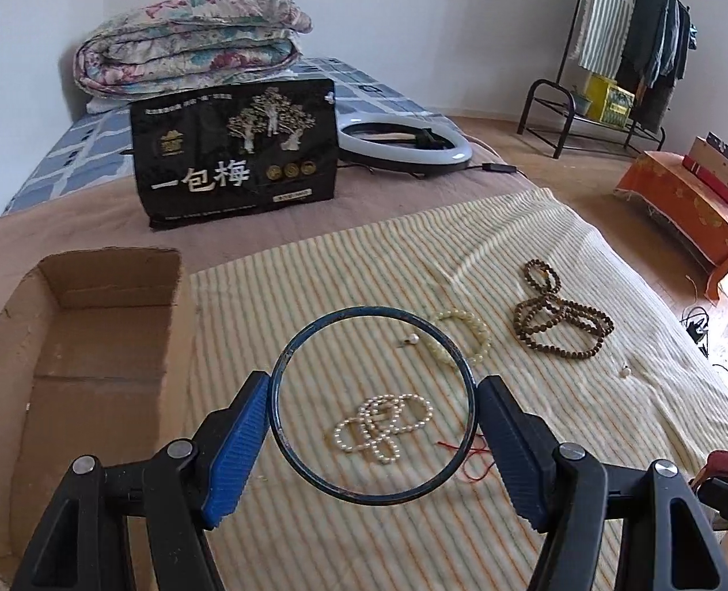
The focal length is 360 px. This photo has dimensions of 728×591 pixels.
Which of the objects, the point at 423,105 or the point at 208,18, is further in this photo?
the point at 423,105

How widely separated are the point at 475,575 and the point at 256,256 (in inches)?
12.74

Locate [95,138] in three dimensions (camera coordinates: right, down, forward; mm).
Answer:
(-646, -368, 607)

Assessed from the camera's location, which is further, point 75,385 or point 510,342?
point 510,342

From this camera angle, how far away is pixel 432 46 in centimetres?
146.8

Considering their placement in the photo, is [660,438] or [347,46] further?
[347,46]

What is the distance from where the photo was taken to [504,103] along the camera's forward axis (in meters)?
1.86

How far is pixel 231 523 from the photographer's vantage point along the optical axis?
0.17 metres

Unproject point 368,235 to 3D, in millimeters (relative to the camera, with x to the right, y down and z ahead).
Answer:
(5, -65, 378)

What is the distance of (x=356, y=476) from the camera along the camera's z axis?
206 mm

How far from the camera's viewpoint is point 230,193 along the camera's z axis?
36.9cm

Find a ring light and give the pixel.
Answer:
(404, 147)

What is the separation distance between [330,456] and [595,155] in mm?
2463

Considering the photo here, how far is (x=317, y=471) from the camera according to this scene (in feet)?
0.68

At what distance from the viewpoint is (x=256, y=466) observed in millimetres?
203

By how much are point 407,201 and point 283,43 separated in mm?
839

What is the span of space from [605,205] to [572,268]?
51.84 inches

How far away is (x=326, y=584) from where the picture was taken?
156mm

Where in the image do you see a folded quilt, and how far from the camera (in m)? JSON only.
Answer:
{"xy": [188, 40], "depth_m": 0.739}

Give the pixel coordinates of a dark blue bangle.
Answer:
[372,313]

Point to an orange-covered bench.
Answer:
[694, 207]

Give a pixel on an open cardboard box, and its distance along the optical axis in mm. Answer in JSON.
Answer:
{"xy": [113, 276], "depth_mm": 251}

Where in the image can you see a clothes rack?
(631, 40)
